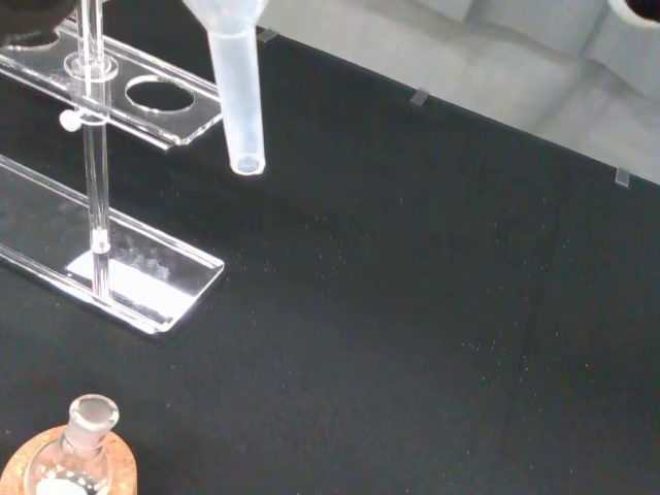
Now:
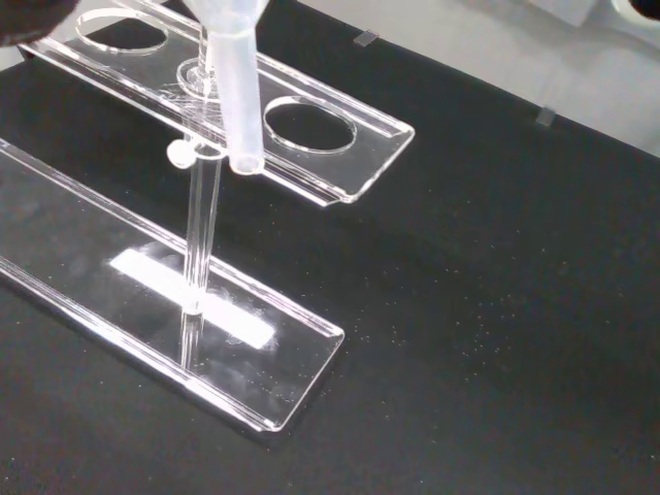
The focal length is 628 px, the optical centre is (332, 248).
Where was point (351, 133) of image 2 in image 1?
[191, 100]
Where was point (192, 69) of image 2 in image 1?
[75, 60]
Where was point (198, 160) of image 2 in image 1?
[84, 125]
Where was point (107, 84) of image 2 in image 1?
[12, 71]
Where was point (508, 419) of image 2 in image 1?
[351, 321]
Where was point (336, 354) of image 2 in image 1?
[217, 279]
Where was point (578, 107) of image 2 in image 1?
[469, 91]
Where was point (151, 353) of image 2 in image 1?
[66, 281]
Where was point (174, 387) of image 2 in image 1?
[85, 305]
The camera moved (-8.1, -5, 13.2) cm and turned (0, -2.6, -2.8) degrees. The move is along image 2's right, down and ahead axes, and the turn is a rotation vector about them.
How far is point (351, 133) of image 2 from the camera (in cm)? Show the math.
Same point in image 1: (191, 100)
Lens distortion: small
With the camera's turn undone = (191, 100) rotated by (0, 2.6, 2.8) degrees = (228, 95)
Shift in x = 228 - 351 = -123 px
Pixels from centre = 228 - 332 = -104 px
Depth = (focal length × move right - pixels from centre × move ahead) / shift = (628 × (-8.1) - (-104) × 13.2) / (-123) = (-5086.8 - (-1372.8)) / (-123) = -3714 / (-123) = 30.2 cm
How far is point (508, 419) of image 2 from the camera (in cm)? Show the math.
Same point in image 1: (351, 321)
Lens distortion: small
With the camera's turn undone = (351, 321) rotated by (0, 2.6, 2.8) degrees = (376, 323)
Shift in x = 376 - 508 = -132 px
Pixels from centre = 376 - 332 = 44 px
Depth = (focal length × move right - pixels from centre × move ahead) / shift = (628 × (-8.1) - 44 × 13.2) / (-132) = (-5086.8 - 580.8) / (-132) = -5667.6 / (-132) = 42.9 cm
